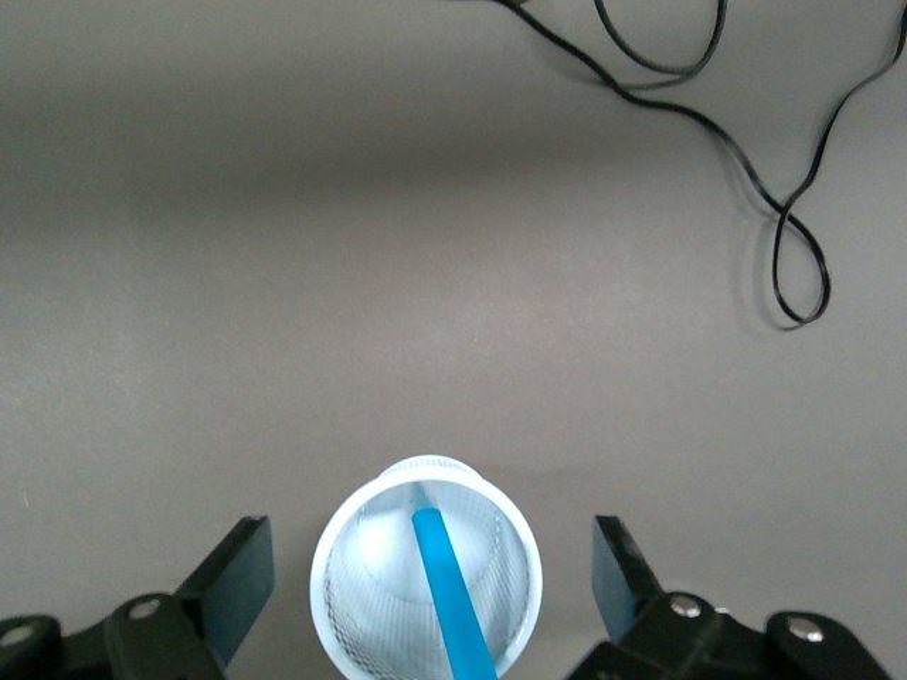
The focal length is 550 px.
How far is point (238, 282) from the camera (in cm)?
31.8
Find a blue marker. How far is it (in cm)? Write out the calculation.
Pixel: (454, 592)
Endpoints: (434, 602), (468, 591)
Span in the image = √((468 - 434)² + (602 - 591)²) = 36 px
Physical span ≈ 1.4 cm
Depth = focal length × physical span / span in the image = 550 × 1.4 / 36 = 21.4 cm
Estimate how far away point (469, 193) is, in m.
0.34
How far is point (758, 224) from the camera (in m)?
0.35
